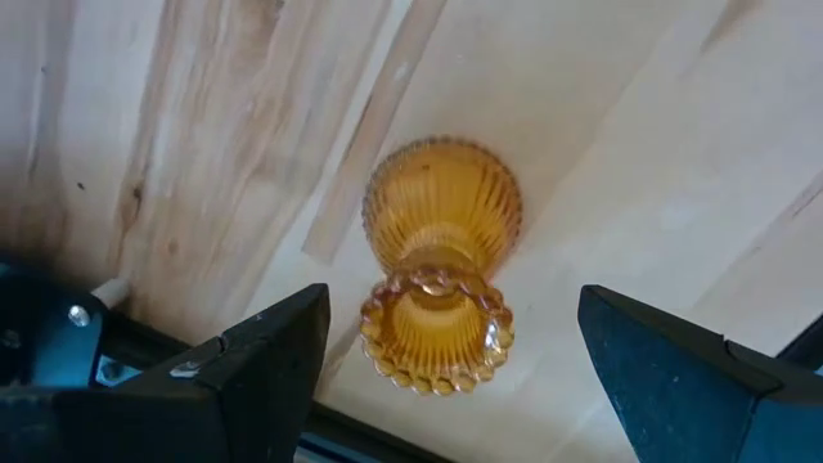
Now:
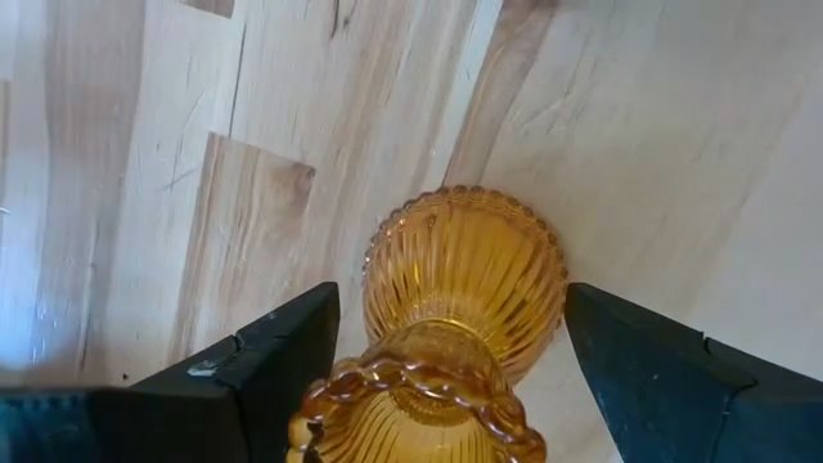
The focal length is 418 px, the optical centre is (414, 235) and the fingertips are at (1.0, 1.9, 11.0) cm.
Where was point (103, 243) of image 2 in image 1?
[56, 49]
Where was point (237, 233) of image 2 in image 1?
[203, 53]
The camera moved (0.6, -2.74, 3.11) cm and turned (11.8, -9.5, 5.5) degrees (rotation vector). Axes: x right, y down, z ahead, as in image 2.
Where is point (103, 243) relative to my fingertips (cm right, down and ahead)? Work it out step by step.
In image 1: (56, 49)
Lens distortion: small
Without the rotation = (56, 49) rotated by (-11.8, 9.5, -5.5) degrees = (168, 185)
Disparity in x = 168 - 103 = 65 px
Pixels from centre = 168 - 414 = -246 px
Depth = (focal length · move right - pixels from centre · move ahead) / disparity = (418 · 0.6 - (-246) · 3.11) / 65 = (250.8 - (-765.06)) / 65 = 1015.86 / 65 = 15.6 cm
Right of the camera ≈ -11.8 cm
Down from the camera ≈ 0.3 cm
Offset = (right, down, depth) - fingertips = (-11.8, 0.3, 15.6) - (1.0, 1.9, 11.0) = (-12.8, -1.6, 4.6) cm
Between the fingers? no
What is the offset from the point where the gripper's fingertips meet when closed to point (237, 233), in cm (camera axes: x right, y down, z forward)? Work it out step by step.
In image 1: (203, 53)
Lens distortion: small
Without the rotation = (203, 53) rotated by (-11.8, 9.5, -5.5) degrees = (283, 171)
Disparity in y = 171 - 233 = -62 px
Pixels from centre = 171 - 235 = -64 px
Depth = (focal length · move down - pixels from centre · move ahead) / disparity = (418 · (-2.74) - (-64) · 3.11) / (-62) = (-1145.32 - (-199.04)) / (-62) = -946.28 / (-62) = 15.3 cm
Right of the camera = (x - centre x) · depth / focal length = (237 - 414) · 15.3 / 418 = -6.5 cm
Down from the camera = (y - centre y) · depth / focal length = (233 - 235) · 15.3 / 418 = -0.1 cm
Offset = (right, down, depth) - fingertips = (-6.5, -0.1, 15.3) - (1.0, 1.9, 11.0) = (-7.5, -2.0, 4.3) cm
Between the fingers? no
